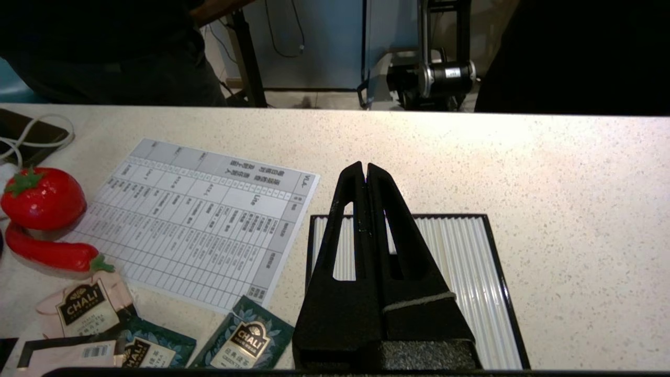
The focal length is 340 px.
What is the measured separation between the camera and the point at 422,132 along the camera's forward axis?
0.511 meters

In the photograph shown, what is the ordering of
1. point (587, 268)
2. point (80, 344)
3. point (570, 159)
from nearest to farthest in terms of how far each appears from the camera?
point (80, 344), point (587, 268), point (570, 159)

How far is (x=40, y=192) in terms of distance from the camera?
1.269 feet

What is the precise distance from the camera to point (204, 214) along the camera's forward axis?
1.432 feet

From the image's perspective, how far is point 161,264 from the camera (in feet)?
1.299

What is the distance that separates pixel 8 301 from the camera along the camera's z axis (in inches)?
14.52

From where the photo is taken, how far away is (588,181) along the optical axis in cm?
44.8

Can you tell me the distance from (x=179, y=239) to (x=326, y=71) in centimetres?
155.8

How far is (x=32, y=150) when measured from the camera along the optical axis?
0.484m

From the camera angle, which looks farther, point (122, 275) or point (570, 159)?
point (570, 159)

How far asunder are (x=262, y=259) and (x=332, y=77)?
1.592 metres

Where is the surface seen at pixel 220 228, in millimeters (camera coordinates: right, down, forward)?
(-147, 43, 424)

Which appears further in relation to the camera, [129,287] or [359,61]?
[359,61]

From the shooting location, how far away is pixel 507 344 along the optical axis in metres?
0.200

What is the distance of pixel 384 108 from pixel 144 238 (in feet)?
3.994

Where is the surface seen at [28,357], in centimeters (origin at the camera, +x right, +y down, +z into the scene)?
(-29.0, 15.3, 31.5)

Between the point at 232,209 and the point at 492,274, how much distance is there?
323 millimetres

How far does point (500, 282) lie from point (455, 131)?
0.331 m

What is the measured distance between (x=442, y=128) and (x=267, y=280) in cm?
33.6

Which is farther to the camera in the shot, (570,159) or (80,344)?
(570,159)

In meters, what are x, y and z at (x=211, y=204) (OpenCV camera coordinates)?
(-0.166, 0.015, 0.445)

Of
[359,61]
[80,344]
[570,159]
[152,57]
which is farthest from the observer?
[359,61]

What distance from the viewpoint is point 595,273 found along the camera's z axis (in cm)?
37.5
